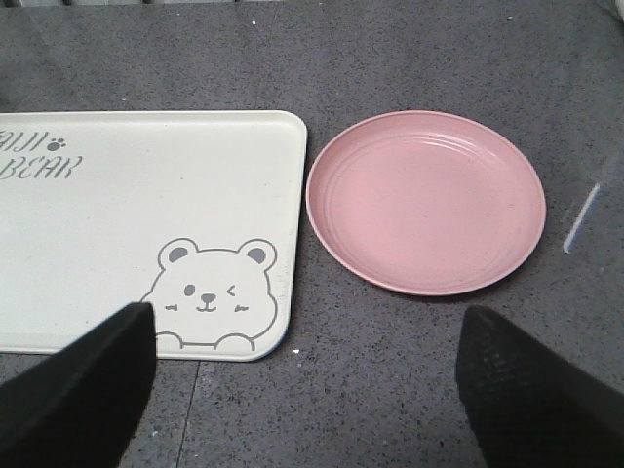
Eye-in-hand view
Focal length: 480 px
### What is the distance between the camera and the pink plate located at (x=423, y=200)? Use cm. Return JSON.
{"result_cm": 44.0}

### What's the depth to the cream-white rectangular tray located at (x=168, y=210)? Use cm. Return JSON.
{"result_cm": 45.6}

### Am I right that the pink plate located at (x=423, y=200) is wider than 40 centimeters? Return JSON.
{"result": false}

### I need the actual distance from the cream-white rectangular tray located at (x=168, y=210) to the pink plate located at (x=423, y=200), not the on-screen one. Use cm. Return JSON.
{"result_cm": 23.7}

